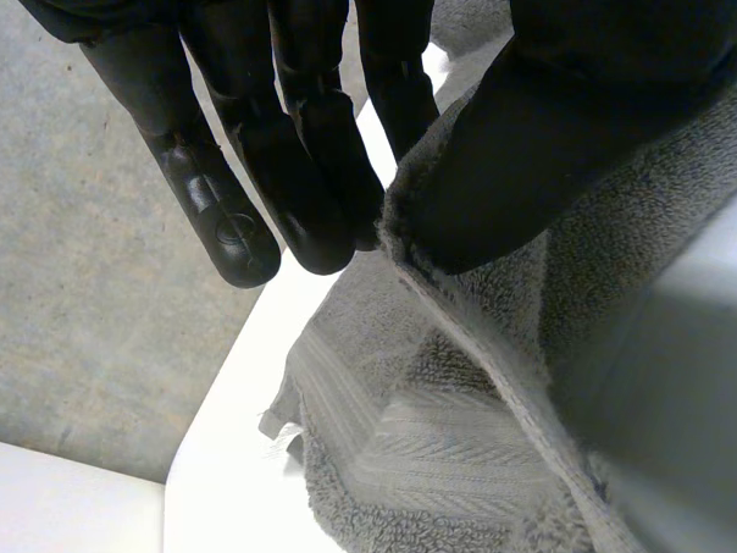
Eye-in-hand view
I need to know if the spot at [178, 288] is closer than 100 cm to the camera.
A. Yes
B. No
A.
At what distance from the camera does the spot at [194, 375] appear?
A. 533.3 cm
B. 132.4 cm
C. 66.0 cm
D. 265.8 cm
C.
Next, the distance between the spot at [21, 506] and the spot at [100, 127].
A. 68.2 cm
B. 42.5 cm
B.
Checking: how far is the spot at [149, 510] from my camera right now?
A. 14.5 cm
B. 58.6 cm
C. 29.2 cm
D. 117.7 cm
B.
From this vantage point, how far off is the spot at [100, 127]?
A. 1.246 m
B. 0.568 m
B.
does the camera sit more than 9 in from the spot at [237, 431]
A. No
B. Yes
B.
